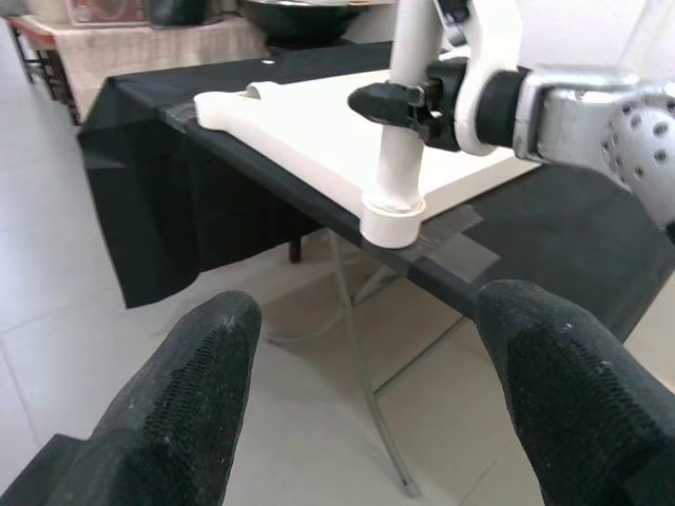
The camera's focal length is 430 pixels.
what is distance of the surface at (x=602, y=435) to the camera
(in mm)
approximately 61 millimeters
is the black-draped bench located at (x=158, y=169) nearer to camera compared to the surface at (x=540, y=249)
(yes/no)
no
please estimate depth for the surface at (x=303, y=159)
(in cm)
approximately 46.5 centimeters
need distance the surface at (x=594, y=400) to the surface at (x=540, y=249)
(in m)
approximately 0.370 meters
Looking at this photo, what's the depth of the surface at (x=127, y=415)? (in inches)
approximately 2.4 inches
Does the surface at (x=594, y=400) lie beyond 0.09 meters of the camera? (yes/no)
no
